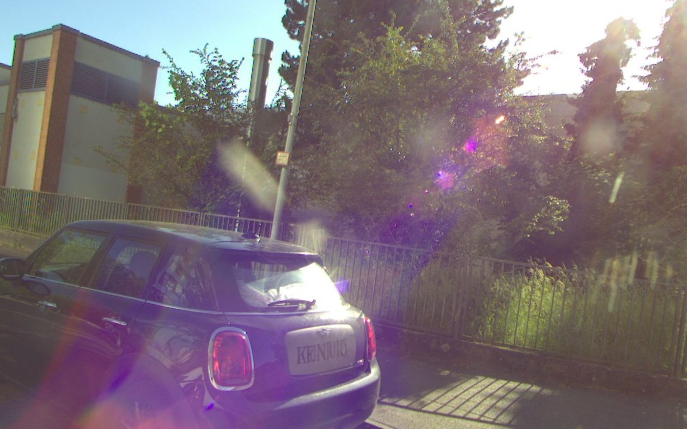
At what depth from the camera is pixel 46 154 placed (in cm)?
1726

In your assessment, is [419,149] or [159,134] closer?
[419,149]

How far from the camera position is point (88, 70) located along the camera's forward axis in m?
18.2

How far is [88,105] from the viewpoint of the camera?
59.8ft

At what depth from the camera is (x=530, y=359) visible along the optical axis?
6446mm

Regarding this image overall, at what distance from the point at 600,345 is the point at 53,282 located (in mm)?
6282

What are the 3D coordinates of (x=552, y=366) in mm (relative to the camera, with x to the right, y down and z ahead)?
(2500, 1741, 6375)

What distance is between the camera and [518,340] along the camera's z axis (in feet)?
22.8

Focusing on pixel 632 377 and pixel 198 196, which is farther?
pixel 198 196

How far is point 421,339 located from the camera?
23.0 ft

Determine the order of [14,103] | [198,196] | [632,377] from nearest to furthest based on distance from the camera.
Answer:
[632,377] → [198,196] → [14,103]

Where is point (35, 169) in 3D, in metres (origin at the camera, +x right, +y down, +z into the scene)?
(-9.50, -1.30, 17.76)

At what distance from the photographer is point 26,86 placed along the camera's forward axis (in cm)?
1902

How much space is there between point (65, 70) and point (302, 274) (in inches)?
638

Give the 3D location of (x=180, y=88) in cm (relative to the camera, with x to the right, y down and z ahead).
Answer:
(-415, -308, 1459)

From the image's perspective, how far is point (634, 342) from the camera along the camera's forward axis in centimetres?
702

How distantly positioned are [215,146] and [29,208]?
4804mm

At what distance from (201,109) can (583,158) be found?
437 inches

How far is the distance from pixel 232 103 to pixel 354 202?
21.1 feet

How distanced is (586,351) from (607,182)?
8.99 m

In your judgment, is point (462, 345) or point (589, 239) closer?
point (462, 345)

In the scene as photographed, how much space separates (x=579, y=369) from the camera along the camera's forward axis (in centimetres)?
629

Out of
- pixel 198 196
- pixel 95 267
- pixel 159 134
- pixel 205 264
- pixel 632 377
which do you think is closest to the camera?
pixel 205 264
